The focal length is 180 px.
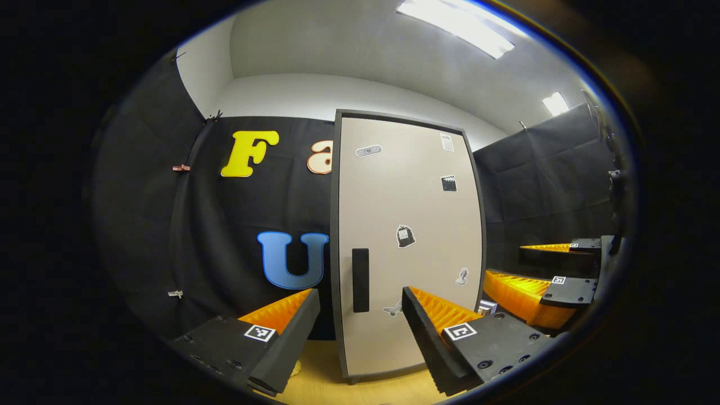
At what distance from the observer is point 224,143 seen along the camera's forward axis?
28.85 inches

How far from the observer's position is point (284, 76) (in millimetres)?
1162

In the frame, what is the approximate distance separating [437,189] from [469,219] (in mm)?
115

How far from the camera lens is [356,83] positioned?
1.331 m

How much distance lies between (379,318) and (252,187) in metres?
0.788

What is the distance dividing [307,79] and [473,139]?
176.5 cm

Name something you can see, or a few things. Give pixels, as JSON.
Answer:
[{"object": "wooden table", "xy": [320, 382]}]

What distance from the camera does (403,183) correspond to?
1.232ft

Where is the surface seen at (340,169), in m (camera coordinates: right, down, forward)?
(-0.038, -0.084, 0.369)

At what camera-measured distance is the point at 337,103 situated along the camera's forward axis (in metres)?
1.175

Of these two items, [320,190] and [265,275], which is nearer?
[265,275]

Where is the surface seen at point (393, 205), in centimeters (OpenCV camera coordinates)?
(7.2, 0.3, 36.1)

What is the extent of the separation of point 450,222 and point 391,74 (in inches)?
75.02

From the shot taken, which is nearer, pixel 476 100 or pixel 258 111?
pixel 258 111

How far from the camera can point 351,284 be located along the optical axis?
0.315 m

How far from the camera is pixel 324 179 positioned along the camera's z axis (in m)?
0.871

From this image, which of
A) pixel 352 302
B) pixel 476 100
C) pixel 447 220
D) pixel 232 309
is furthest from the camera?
pixel 476 100

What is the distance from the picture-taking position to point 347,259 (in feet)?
1.070
